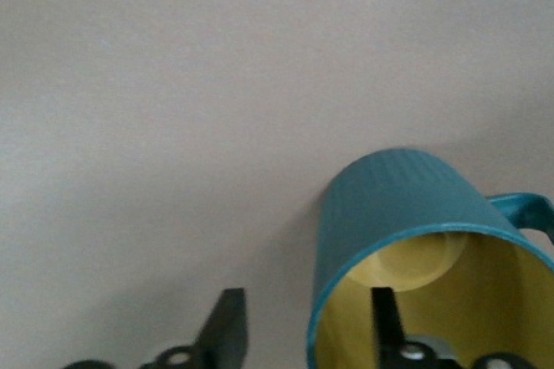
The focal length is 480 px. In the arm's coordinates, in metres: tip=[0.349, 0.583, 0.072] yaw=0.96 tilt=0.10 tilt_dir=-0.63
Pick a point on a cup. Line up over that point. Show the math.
Cup: pixel (444, 290)
Going straight down, the gripper lands at: (309, 309)
Gap right in the image ≈ 0.057 m
Gap up in the image ≈ -0.021 m (as if seen from straight overhead; perspective puts the point's pixel above the landing spot)
Image right, in the arm's axes = (cos(yaw), sin(yaw)) = (cos(0.96), sin(0.96)) = (0.574, 0.819)
Image up, in the arm's axes = (-sin(yaw), cos(yaw)) = (-0.819, 0.574)
Move = gap right × image right + gap up × image up = 0.057 × (0.574, 0.819) + (-0.021) × (-0.819, 0.574) = (0.050, 0.035) m
New position = tip + move = (0.349, 0.583) + (0.050, 0.035) = (0.399, 0.618) m
Distance to move = √(0.050² + 0.035²) = 0.061 m
Lined up to begin with (within 0.02 m)? 0.061 ≥ 0.02, so no
